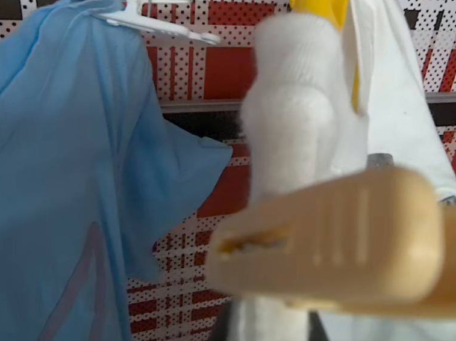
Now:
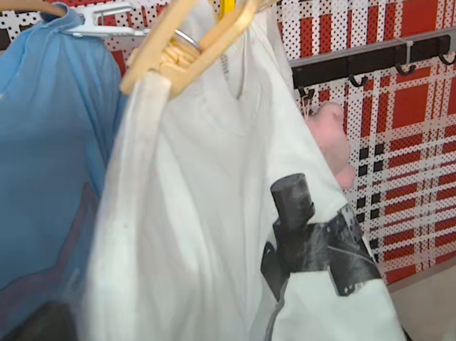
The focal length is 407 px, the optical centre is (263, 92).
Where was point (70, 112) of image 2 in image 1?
[85, 138]
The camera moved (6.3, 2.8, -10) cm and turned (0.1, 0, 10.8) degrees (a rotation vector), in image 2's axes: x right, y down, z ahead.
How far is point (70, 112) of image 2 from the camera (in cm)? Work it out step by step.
Same point in image 1: (85, 138)
Lens distortion: small
Without the rotation = (85, 138) rotated by (-0.1, 0, -10.8) degrees = (97, 171)
Disparity in y = 171 - 112 = 59 px
Pixels from centre = 171 - 92 = 79 px
Depth = (focal length * move down - pixels from centre * move ahead) / disparity = (407 * 2.8 - 79 * (-10)) / 59 = (1139.6 - (-790)) / 59 = 1929.6 / 59 = 32.7 cm
